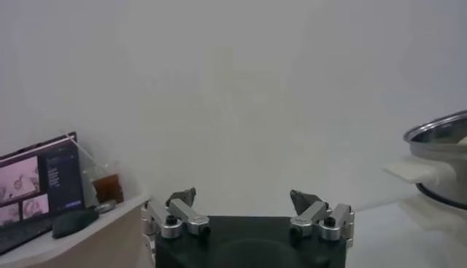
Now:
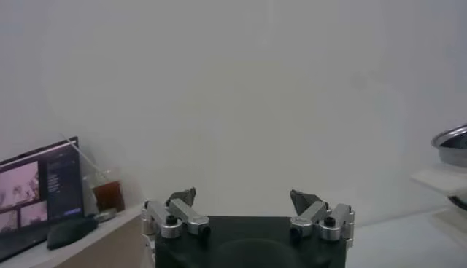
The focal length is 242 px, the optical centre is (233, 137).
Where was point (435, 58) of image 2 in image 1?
[418, 56]
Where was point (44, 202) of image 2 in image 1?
[45, 195]
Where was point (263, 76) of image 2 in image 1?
[256, 73]
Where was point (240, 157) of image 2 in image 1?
[234, 151]
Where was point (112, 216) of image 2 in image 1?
[112, 207]
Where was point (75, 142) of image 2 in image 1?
[74, 137]
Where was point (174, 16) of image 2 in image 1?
[168, 13]
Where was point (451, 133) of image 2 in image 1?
[421, 128]
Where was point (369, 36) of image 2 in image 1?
[356, 35]
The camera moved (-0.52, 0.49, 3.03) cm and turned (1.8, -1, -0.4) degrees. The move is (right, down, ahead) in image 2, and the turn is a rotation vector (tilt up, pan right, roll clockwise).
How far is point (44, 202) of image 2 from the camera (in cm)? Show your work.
In image 1: (45, 195)
Lens distortion: small
With the camera's turn undone = (45, 195) rotated by (-1.8, 1, 0.4) degrees = (50, 201)
Shift in x = 50 - 44 = 6 px, too small to triangulate
Depth ≈ 74.7 cm
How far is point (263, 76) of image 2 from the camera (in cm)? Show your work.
In image 1: (256, 73)
Lens distortion: small
With the camera's turn undone = (256, 73) rotated by (-1.8, 1, 0.4) degrees = (260, 81)
Shift in y = 81 - 76 = 5 px, too small to triangulate
Depth ≈ 64.5 cm
